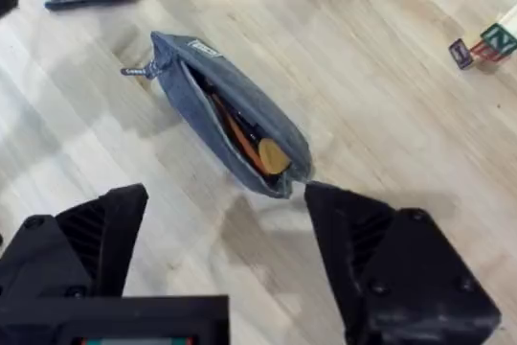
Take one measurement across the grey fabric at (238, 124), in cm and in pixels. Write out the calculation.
Actual span ≈ 21.7 cm
Edge pixels: (153, 45), (299, 180)
Span in pixels = √((299 − 153)² + (180 − 45)²) = 199 px
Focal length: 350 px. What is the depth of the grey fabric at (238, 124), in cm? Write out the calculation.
Depth = focal length × actual span ÷ span in pixels = 350 × 21.7 ÷ 199 = 38.2 cm
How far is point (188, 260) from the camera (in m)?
0.436
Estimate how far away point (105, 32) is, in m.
0.478
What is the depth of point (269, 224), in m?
0.419
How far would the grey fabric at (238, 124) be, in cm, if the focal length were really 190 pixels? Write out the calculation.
Depth = focal length × actual span ÷ span in pixels = 190 × 21.7 ÷ 199 = 20.7 cm
